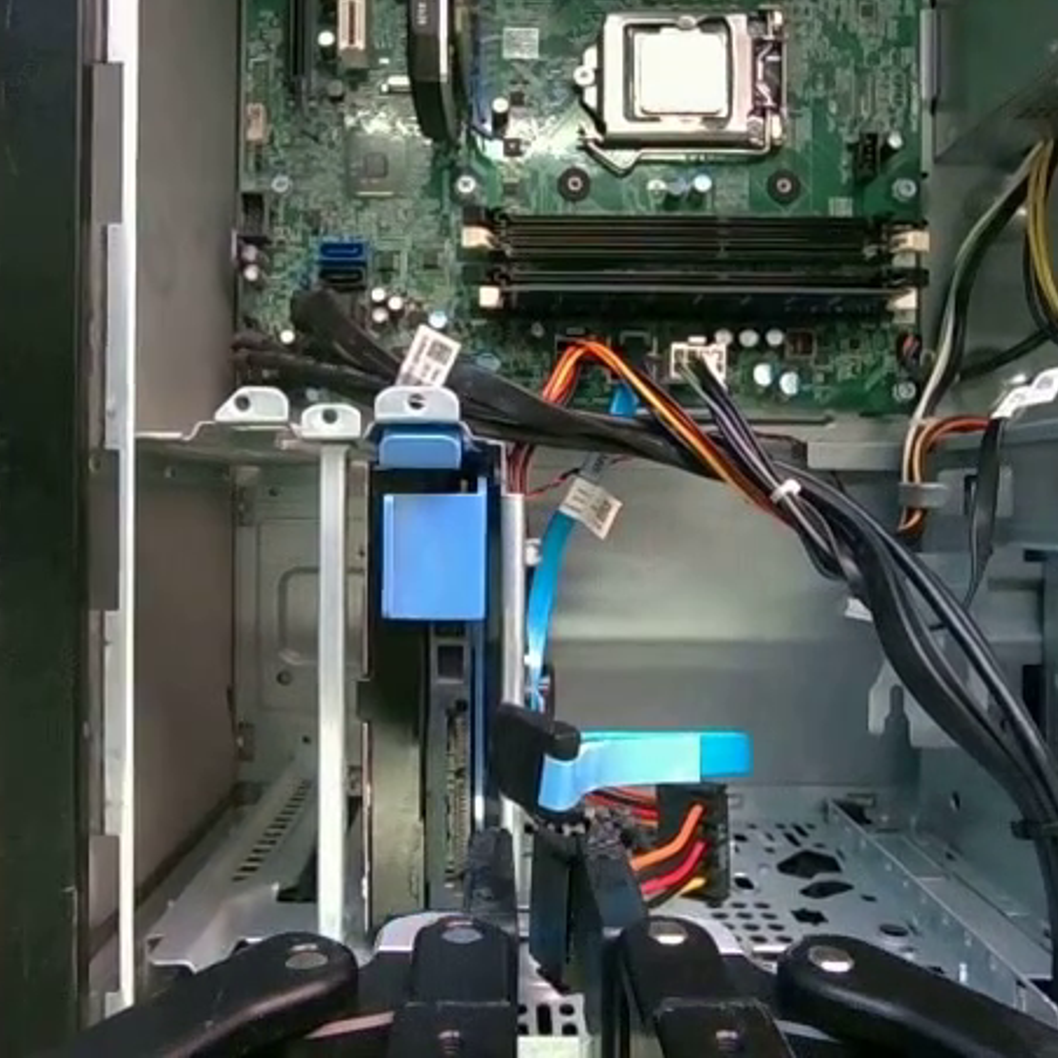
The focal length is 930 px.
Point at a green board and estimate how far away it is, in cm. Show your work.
Position in the image: (338, 155)
Opposite edges: (242, 160), (916, 160)
Size in pixels = 916 - 242 = 674 px
True size ≈ 24.2 cm
Depth = focal length * true size / size in pixels = 930 * 24.2 / 674 = 33.4 cm
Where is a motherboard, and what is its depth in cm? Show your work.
Position in the image: (530, 143)
Opposite edges: (239, 174), (921, 174)
Size in pixels = 921 - 239 = 682 px
True size ≈ 24.5 cm
Depth = focal length * true size / size in pixels = 930 * 24.5 / 682 = 33.4 cm
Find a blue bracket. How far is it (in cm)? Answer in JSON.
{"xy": [614, 759], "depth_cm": 15.7}
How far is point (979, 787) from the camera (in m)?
0.297
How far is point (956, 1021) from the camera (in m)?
0.097
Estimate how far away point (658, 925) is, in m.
0.115
